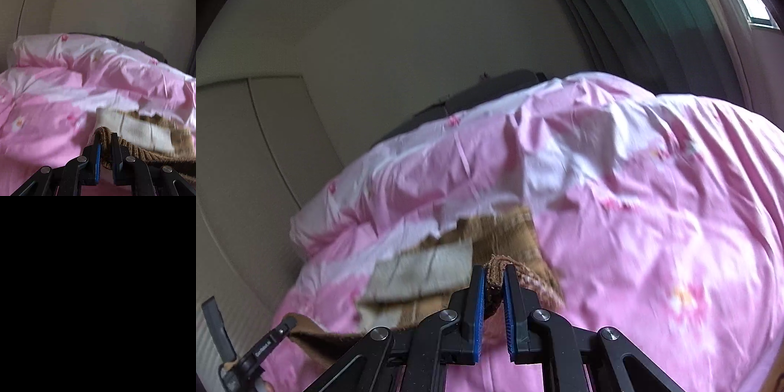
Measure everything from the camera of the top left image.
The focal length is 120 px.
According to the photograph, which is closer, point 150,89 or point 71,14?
point 150,89

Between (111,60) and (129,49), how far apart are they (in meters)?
0.207

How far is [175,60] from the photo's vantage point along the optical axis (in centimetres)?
207.1

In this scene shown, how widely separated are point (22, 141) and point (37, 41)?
626 mm

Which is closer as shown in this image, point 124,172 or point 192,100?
point 124,172

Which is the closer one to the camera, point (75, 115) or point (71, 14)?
point (75, 115)

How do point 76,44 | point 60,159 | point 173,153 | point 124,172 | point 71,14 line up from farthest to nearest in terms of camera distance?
1. point 71,14
2. point 76,44
3. point 173,153
4. point 60,159
5. point 124,172

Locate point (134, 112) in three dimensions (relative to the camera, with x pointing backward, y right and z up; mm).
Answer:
(-435, 137, -56)

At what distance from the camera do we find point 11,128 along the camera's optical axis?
27.3 centimetres

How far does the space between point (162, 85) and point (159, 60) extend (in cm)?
167.7

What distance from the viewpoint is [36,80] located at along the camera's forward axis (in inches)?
19.45

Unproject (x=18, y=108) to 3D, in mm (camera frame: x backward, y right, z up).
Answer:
(-334, -265, -31)

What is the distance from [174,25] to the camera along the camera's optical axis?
1761 mm

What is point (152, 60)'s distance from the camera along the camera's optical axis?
659 mm

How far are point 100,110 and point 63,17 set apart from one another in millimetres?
2348

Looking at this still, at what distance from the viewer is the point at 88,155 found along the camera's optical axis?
8.7cm

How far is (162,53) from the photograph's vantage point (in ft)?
6.745

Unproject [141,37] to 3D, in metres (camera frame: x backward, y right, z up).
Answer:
(-1.990, 0.806, 1.179)

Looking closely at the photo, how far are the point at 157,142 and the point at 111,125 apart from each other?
0.477 ft

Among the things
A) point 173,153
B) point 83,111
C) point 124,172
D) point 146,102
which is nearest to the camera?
point 124,172

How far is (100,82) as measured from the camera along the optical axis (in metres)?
0.580

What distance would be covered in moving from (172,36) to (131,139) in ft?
8.333

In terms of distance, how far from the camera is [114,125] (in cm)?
33.2
